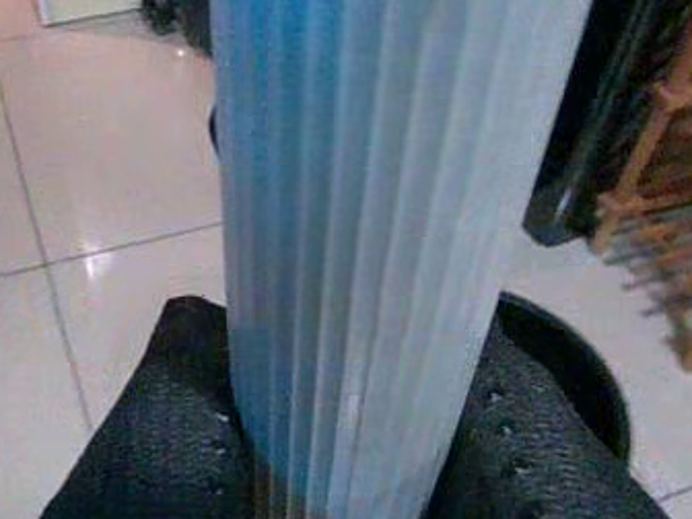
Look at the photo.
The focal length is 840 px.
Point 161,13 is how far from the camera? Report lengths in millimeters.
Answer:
About 1293 mm
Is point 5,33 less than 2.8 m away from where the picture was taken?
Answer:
Yes
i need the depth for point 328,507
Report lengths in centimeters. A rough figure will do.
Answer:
About 7 cm
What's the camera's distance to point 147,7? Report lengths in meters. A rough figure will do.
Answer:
About 1.30 m
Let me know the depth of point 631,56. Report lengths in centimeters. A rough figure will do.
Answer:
About 91 cm
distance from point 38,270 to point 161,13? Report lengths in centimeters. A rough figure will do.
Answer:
About 52 cm
